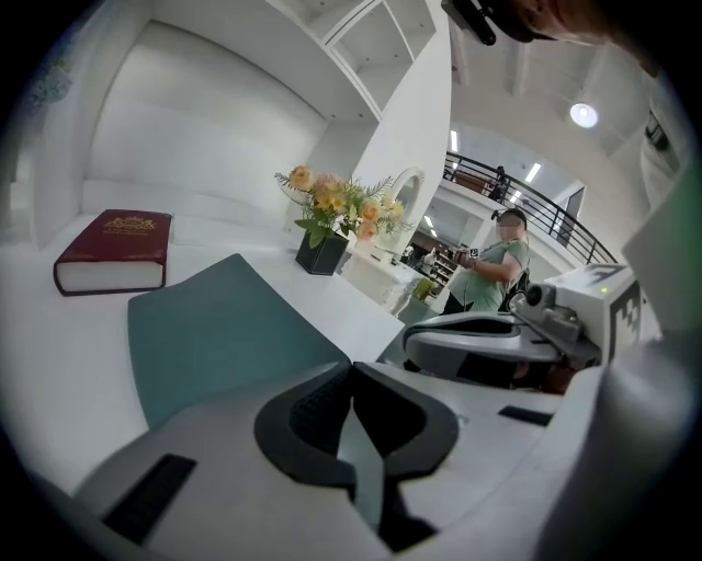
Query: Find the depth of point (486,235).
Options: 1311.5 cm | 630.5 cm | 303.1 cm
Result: 303.1 cm
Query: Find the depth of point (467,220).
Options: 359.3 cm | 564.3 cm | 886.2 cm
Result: 359.3 cm
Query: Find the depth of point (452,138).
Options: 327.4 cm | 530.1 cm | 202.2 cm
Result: 327.4 cm
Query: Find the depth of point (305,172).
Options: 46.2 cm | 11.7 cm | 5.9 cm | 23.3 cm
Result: 23.3 cm
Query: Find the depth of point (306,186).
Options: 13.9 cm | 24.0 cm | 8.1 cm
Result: 24.0 cm
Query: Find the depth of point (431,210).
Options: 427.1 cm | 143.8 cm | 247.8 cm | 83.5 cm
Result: 427.1 cm
